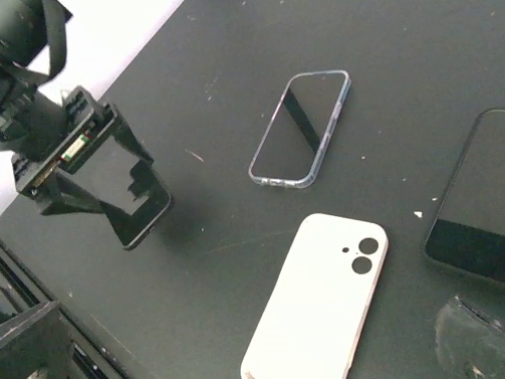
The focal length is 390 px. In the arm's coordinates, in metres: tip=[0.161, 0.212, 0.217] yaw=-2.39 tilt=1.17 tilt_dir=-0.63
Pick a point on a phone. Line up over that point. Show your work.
Phone: pixel (298, 359)
Going straight down, the gripper lands: below the image
Error right in the image ≈ -0.058 m
Error up in the image ≈ 0.048 m
Image right, in the arm's axes = (cos(yaw), sin(yaw)) = (cos(-2.39), sin(-2.39)) = (-0.731, -0.683)
Image up, in the arm's axes = (-sin(yaw), cos(yaw)) = (0.683, -0.731)
Move = error right * image right + error up * image up = -0.058 * (-0.731, -0.683) + 0.048 * (0.683, -0.731) = (0.075, 0.005) m
Target = tip + move = (0.161, 0.212) + (0.075, 0.005) = (0.236, 0.217) m
Length of the move = sqrt(0.075^2 + 0.005^2) = 0.075 m
Lined up already (within 0.02 m)? 0.075 >= 0.02, so no
